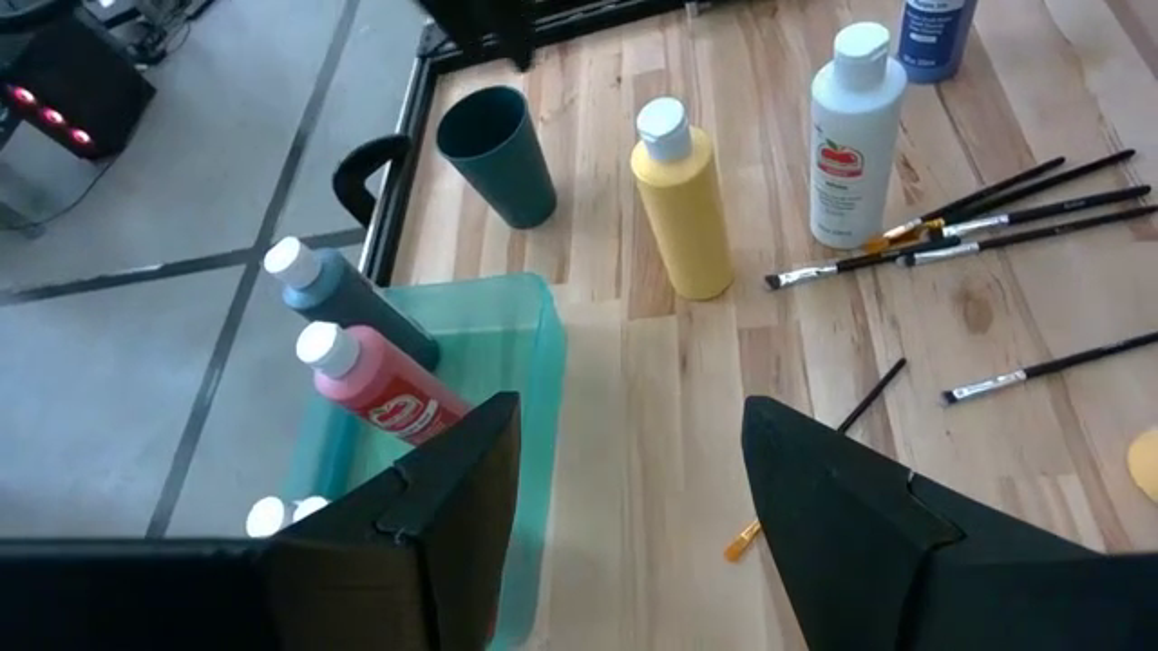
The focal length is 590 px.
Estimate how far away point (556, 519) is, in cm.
40.5
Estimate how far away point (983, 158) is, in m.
0.431
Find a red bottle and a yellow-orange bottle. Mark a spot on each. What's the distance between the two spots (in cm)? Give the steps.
Red bottle: pixel (371, 378), depth ≈ 34.0 cm
Yellow-orange bottle: pixel (673, 160), depth ≈ 33.6 cm
Difference in the image plane ≈ 21.5 cm
Depth difference = 34.0 - 33.6 = 0.4 cm
Distance = √(difference in the image plane² + depth difference²) = √(21.5² + 0.4²) = 21.5 cm
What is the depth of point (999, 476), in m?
0.334
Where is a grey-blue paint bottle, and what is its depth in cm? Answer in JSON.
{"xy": [934, 33], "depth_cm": 43.7}
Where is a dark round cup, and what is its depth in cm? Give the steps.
Location: (503, 165)
Edge pixels: (472, 94), (515, 227)
Size in pixels = √((515 - 472)² + (227 - 94)²) = 140 px
Real size ≈ 11.7 cm
Depth = focal length × real size / size in pixels = 590 × 11.7 / 140 = 49.3 cm
